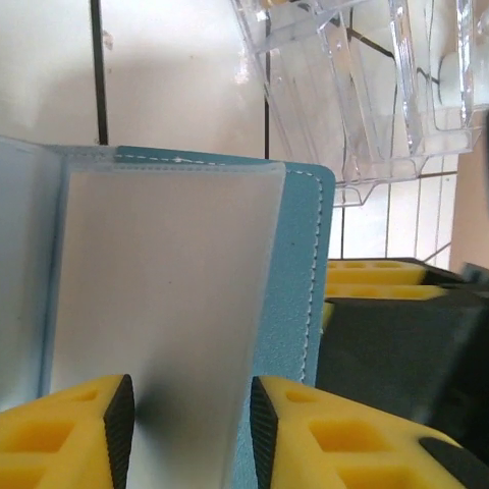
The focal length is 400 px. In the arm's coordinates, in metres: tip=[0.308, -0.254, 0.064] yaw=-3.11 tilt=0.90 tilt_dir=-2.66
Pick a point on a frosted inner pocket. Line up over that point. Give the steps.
Frosted inner pocket: pixel (169, 276)
Going straight down, the gripper lands at: (192, 393)
Gap right in the image ~ -0.004 m
Gap up in the image ~ 0.028 m
Image right, in the arm's axes = (cos(yaw), sin(yaw)) = (cos(-3.11), sin(-3.11)) = (-1.000, -0.032)
Image up, in the arm's axes = (-sin(yaw), cos(yaw)) = (0.032, -1.000)
Move = gap right * image right + gap up * image up = -0.004 * (-1.000, -0.032) + 0.028 * (0.032, -1.000) = (0.005, -0.028) m
New position = tip + move = (0.308, -0.254) + (0.005, -0.028) = (0.313, -0.282) m
Length of the move = sqrt(0.005**2 + (-0.028)**2) = 0.028 m
Lined up already (within 0.02 m)? 0.028 >= 0.02, so no
